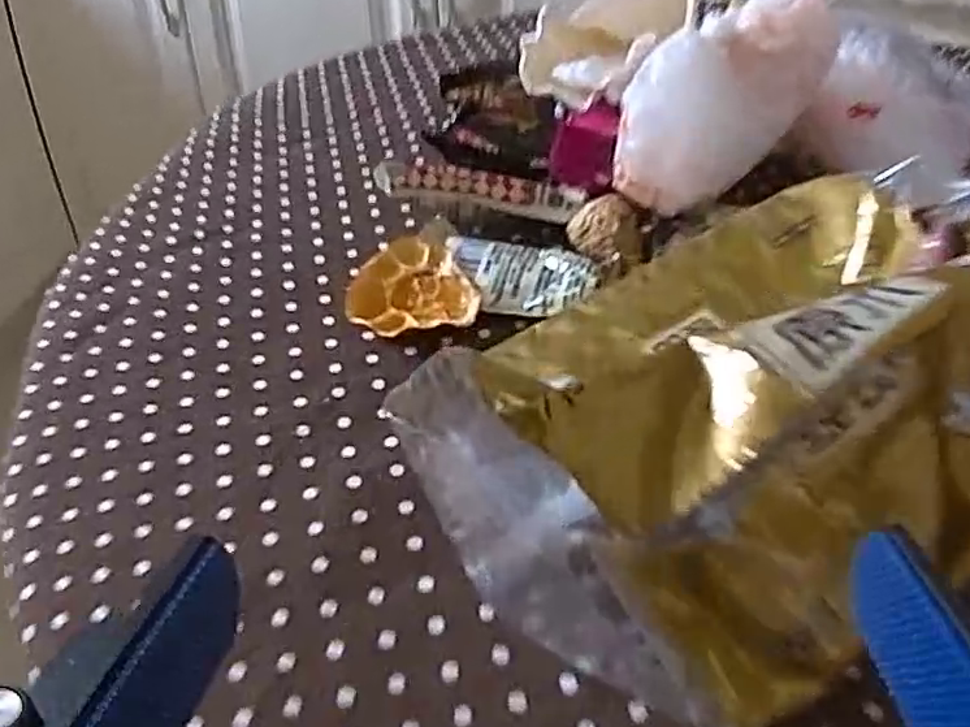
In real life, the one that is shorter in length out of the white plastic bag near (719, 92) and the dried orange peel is the dried orange peel.
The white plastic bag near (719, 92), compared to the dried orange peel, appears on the right side in the image.
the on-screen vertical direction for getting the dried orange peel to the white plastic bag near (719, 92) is up
